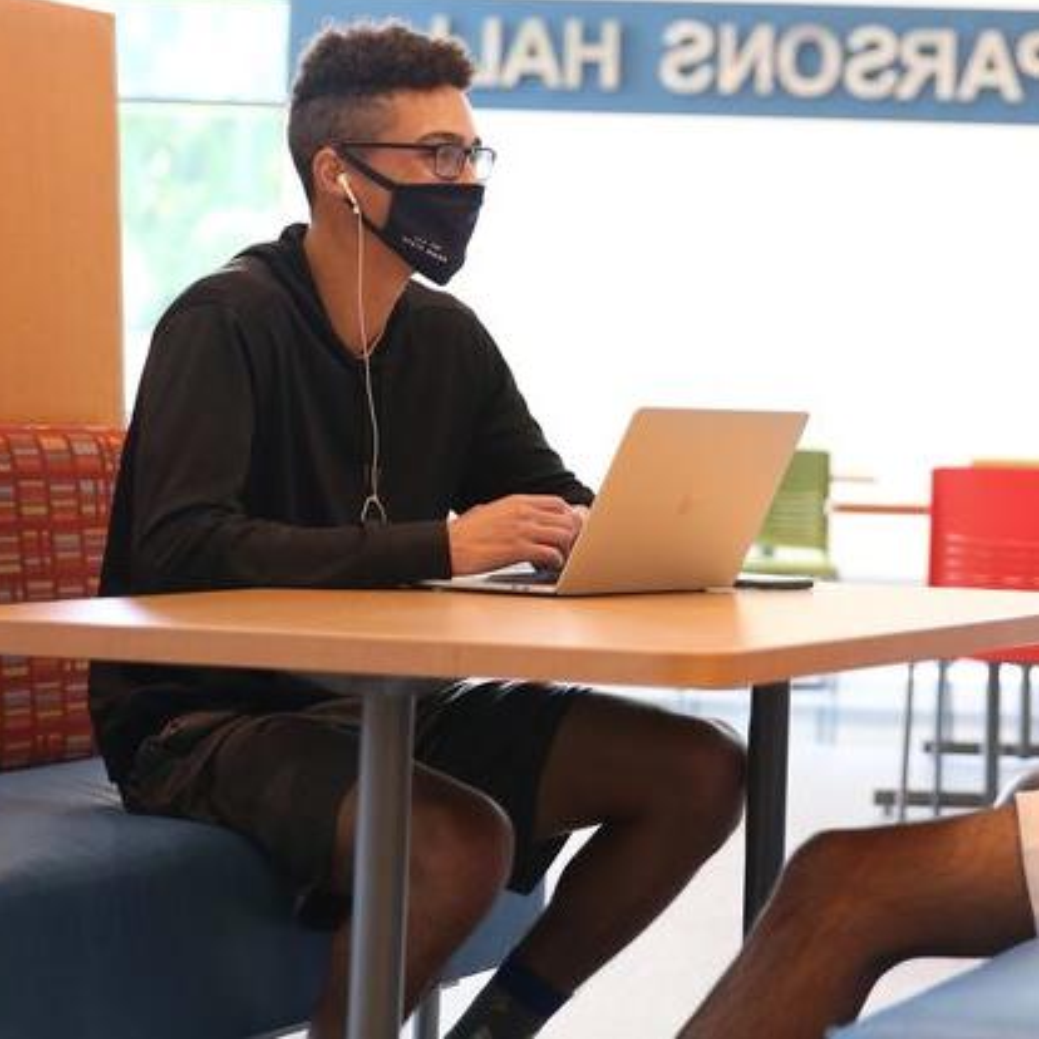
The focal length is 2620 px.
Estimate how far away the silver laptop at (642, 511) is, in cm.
255.1
